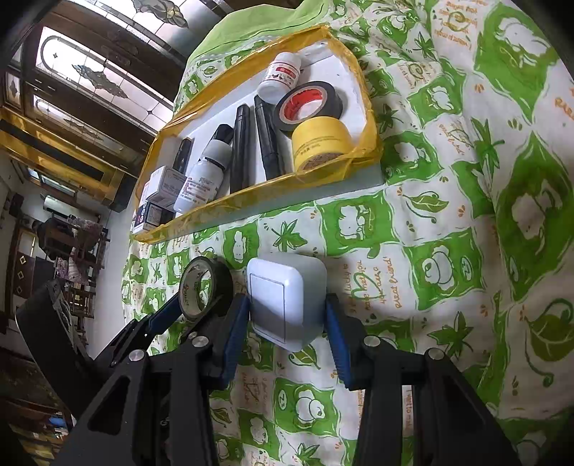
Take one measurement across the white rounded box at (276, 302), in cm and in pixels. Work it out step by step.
Physical size ~ 3.9 cm
Endpoints: (250, 302), (325, 302)
Size in the image = 325 - 250 = 75 px
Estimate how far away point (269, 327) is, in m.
0.109
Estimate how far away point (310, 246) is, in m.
0.139
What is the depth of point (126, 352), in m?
0.126
